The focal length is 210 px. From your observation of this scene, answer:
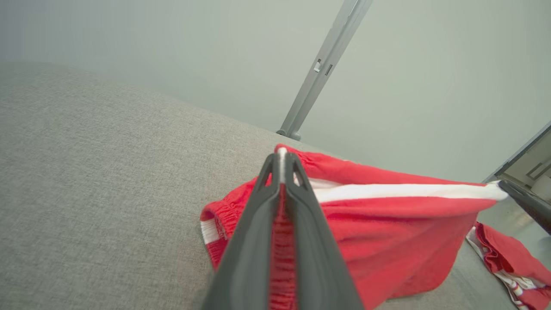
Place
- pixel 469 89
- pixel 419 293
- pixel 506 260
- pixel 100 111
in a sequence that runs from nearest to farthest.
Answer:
pixel 419 293
pixel 100 111
pixel 506 260
pixel 469 89

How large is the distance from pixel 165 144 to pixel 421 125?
889 millimetres

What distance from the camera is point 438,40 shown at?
63.5 centimetres

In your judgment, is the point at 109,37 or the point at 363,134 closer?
the point at 109,37

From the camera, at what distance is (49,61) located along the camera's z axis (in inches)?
22.97

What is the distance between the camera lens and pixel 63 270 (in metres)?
0.131

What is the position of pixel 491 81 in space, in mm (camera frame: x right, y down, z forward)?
(768, -233, 719)

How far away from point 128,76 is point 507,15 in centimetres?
117.5

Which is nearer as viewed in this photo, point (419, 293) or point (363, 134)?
point (419, 293)

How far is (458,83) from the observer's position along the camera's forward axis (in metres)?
0.719

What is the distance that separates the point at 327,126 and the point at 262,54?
1.134 ft

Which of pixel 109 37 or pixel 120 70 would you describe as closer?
pixel 109 37

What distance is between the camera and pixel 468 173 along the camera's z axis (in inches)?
38.07

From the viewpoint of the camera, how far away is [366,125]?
2.586 ft

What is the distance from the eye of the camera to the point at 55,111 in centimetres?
23.3

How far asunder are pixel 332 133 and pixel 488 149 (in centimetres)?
72.5

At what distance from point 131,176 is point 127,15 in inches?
22.22

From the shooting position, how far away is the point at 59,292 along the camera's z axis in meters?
0.122

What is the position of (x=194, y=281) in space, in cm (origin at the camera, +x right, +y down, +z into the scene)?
(-6.4, 10.5, 16.0)

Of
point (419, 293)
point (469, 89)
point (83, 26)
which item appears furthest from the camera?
point (469, 89)

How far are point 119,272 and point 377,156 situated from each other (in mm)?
905

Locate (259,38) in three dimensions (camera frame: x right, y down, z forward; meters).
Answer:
(-0.048, -0.308, 0.594)

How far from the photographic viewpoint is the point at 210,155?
28.1 centimetres
